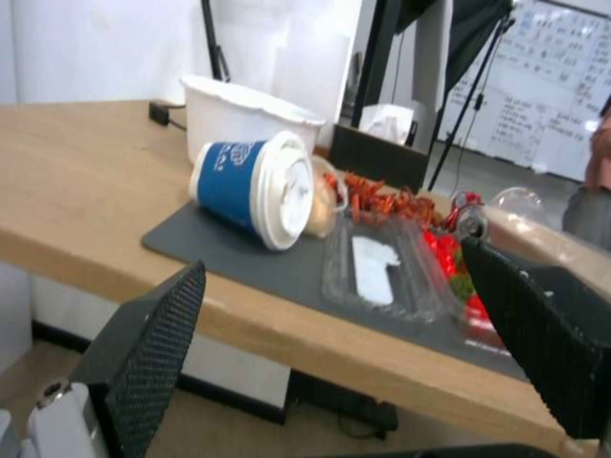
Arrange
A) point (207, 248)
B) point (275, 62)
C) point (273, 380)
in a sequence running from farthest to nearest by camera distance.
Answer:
point (273, 380), point (275, 62), point (207, 248)

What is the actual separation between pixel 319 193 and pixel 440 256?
14.4 cm

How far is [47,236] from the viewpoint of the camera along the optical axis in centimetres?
22.6

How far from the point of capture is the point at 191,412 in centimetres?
100.3

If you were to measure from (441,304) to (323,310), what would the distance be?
9.7 centimetres

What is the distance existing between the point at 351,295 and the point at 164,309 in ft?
0.600

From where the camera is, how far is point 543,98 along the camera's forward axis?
7.526 feet

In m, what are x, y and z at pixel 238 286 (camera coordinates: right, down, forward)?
(-0.053, 0.030, 0.242)

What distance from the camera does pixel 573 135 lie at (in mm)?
2344

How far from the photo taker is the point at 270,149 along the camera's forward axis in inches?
10.64

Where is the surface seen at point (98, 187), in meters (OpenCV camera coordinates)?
(-0.213, -0.037, 0.313)

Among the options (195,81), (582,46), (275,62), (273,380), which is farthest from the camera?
(582,46)

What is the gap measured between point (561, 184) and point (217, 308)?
3.369 meters

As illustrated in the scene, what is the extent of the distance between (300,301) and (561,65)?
2882mm

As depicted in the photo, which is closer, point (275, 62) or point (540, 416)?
point (540, 416)

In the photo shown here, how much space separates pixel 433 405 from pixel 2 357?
1268mm

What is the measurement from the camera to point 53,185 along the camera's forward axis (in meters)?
0.292

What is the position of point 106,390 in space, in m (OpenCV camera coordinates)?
(-0.042, 0.024, 0.064)

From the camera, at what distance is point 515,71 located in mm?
2260

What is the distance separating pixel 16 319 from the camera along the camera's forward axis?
3.143 feet

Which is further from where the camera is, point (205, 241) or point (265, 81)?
point (265, 81)

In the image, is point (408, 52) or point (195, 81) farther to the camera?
point (408, 52)

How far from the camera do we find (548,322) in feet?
0.248
